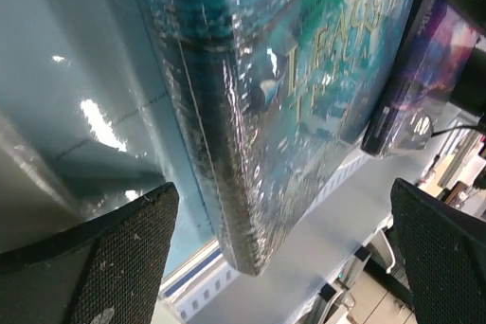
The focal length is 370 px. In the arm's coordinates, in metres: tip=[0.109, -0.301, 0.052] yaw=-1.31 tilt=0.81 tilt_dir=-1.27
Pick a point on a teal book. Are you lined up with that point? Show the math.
Teal book: at (276, 12)
Spot straight below the gripper: (272, 182)
Error right in the image: about 0.002 m
Error up in the image: about 0.075 m
Image right, in the arm's axes = (cos(yaw), sin(yaw)) = (cos(-1.31), sin(-1.31)) = (0.258, -0.966)
Image up, in the arm's axes = (-sin(yaw), cos(yaw)) = (0.966, 0.258)
Move = error right * image right + error up * image up = 0.002 * (0.258, -0.966) + 0.075 * (0.966, 0.258) = (0.073, 0.017) m
Target = tip + move = (0.109, -0.301) + (0.073, 0.017) = (0.182, -0.284) m
Length of the move = sqrt(0.073^2 + 0.017^2) = 0.075 m
Lined up (within 0.02 m)? 0.075 >= 0.02, so no
